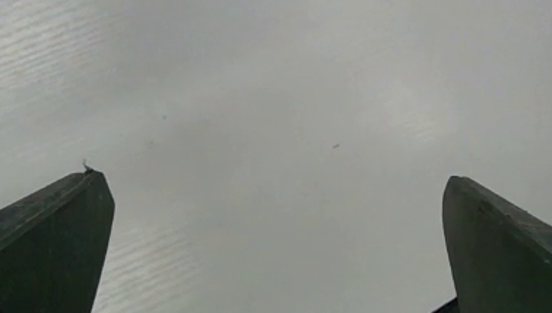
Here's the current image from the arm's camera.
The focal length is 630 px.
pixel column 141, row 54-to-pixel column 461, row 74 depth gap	8.8 cm
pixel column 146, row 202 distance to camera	38.0 cm
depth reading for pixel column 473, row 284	12.4 cm
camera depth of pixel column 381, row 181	44.0 cm
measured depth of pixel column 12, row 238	10.2 cm
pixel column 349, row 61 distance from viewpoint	42.5 cm
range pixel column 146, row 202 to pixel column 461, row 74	24.8 cm
